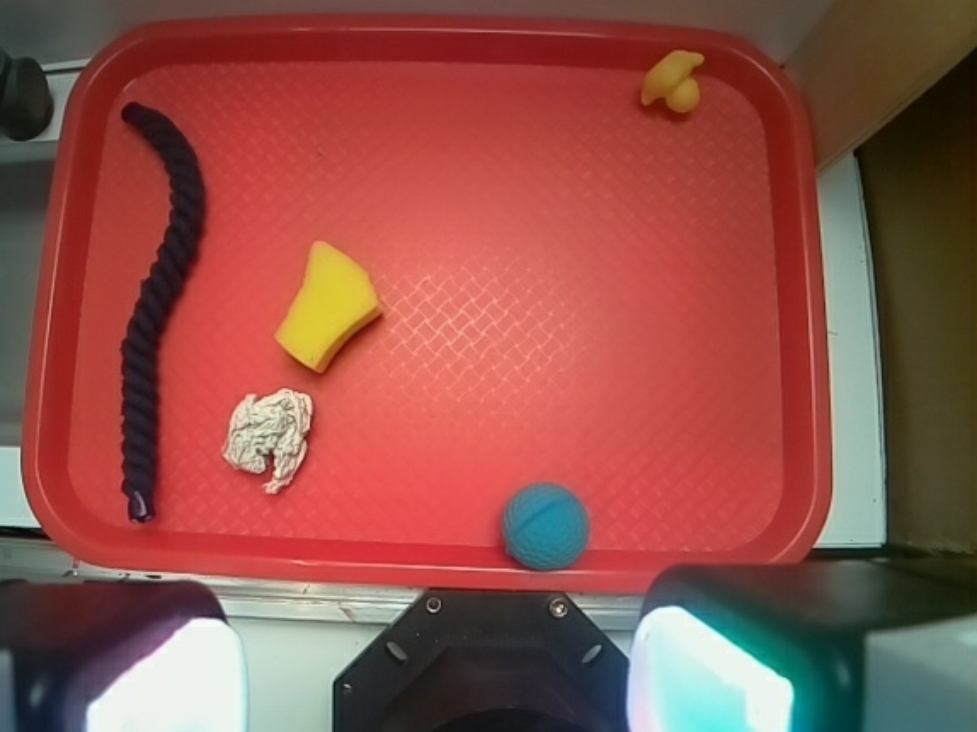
[request] Planning a pinch grasp on the crumpled white paper at pixel column 271, row 436: how wide is it (cm)?
[reply] 4 cm
[request] So how far is the crumpled white paper at pixel column 271, row 436 from the light-blue ball at pixel column 547, row 525 (cm)?
[reply] 15 cm
[request] How far is the yellow sponge at pixel column 324, row 305 to the orange tray at pixel column 610, row 341 (cm)?
[reply] 16 cm
[request] how far away is the yellow sponge at pixel column 324, row 305 from the camera in this shot
(in cm)
[reply] 30 cm
[request] What's the camera depth reading for the orange tray at pixel column 610, row 341 (cm)?
[reply] 32 cm
